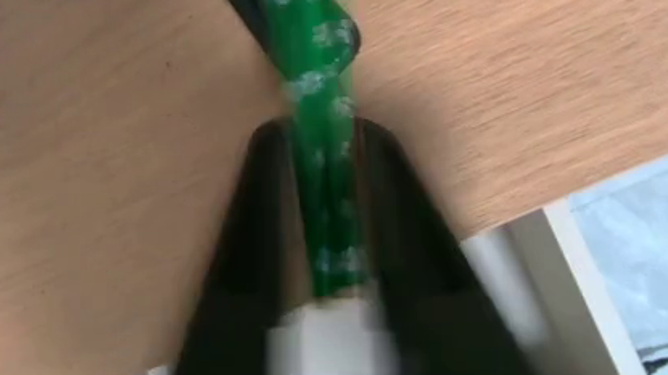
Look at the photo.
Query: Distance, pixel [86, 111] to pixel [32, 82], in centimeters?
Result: 1.7
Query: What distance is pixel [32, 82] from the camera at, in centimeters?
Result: 13.5
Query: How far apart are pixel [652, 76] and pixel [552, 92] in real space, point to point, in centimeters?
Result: 2.4
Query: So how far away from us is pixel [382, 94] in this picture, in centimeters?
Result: 13.5
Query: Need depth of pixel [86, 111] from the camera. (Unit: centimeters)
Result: 13.6
